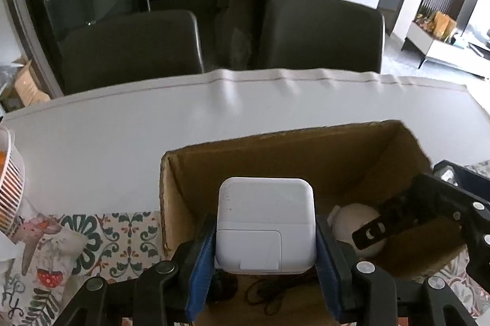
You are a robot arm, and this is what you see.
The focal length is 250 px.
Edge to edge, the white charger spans 4.3 cm.
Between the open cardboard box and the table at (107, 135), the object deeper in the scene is the table.
